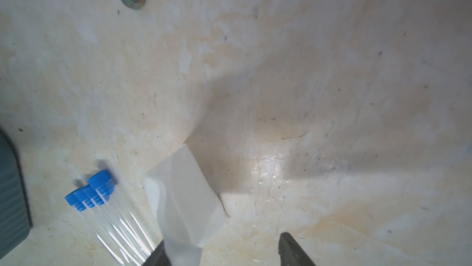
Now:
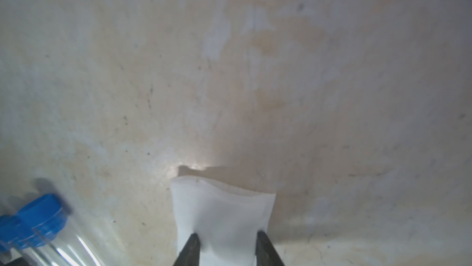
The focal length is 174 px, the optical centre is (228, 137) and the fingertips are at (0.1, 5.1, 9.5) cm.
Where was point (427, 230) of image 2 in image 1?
[350, 178]
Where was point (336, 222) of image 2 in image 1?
[283, 176]
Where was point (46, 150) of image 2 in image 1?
[101, 139]
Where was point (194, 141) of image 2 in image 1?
[182, 125]
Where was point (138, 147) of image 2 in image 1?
[152, 132]
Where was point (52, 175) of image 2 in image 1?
[105, 156]
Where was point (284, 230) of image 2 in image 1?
[250, 185]
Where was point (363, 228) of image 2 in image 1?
[303, 179]
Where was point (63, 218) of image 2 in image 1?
[112, 185]
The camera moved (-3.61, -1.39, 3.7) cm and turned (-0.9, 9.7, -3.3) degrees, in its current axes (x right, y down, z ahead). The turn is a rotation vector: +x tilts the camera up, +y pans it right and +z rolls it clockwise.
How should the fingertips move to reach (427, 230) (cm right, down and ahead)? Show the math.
In image 1: (350, 178)
Lens distortion: small
With the camera's turn undone = (350, 178) rotated by (0.9, -9.7, 3.3) degrees = (308, 177)
Shift in x = 308 − 427 = -119 px
Pixels from centre = 308 − 228 = 80 px
Depth = (focal length × move right − pixels from centre × move ahead) ÷ shift = (174 × (-3.61) − 80 × 3.7) ÷ (-119) = (-628.14 − 296) ÷ (-119) = -924.14 ÷ (-119) = 7.8 cm
Right of the camera ≈ 9.0 cm
Down from the camera ≈ 3.9 cm
Offset = (right, down, depth) − fingertips = (9.0, 3.9, 7.8) − (0.1, 5.1, 9.5) = (8.9, -1.2, -1.7) cm
Would the fingertips close on that exact spot? no
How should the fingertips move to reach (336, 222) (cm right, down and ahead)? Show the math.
In image 1: (283, 176)
Lens distortion: small
With the camera's turn undone = (283, 176) rotated by (0.9, -9.7, 3.3) degrees = (250, 174)
Shift in x = 250 − 336 = -86 px
Pixels from centre = 250 − 228 = 22 px
Depth = (focal length × move right − pixels from centre × move ahead) ÷ shift = (174 × (-3.61) − 22 × 3.7) ÷ (-86) = (-628.14 − 81.4) ÷ (-86) = -709.54 ÷ (-86) = 8.3 cm
Right of the camera ≈ 5.1 cm
Down from the camera ≈ 3.8 cm
Offset = (right, down, depth) − fingertips = (5.1, 3.8, 8.3) − (0.1, 5.1, 9.5) = (5.0, -1.3, -1.2) cm
Would the fingertips close on that exact spot? no
